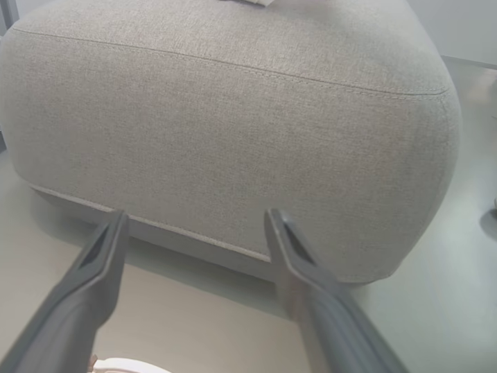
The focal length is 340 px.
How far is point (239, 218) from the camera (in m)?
0.359
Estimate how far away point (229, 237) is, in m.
0.382
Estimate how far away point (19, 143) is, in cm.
43.2
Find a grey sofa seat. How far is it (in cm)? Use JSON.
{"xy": [201, 109], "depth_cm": 31.4}
